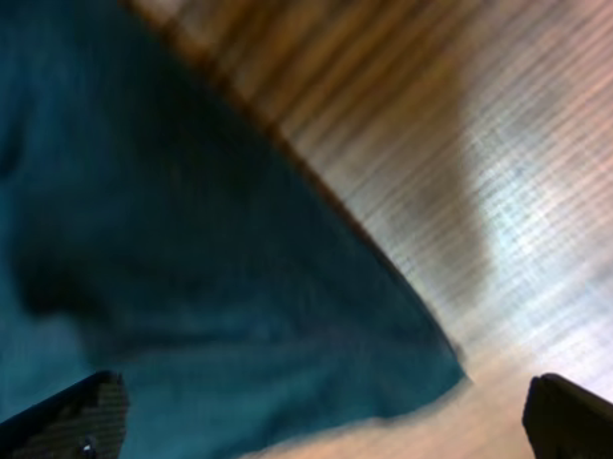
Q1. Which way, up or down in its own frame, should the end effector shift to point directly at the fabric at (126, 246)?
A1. Shift up.

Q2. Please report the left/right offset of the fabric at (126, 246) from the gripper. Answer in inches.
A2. Looks like 1.7 inches left.

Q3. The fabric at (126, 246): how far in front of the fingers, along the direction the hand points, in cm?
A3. Looks like 1.4 centimetres.

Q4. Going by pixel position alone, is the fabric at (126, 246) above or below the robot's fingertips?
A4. In the image, the fabric at (126, 246) is above the robot's fingertips.

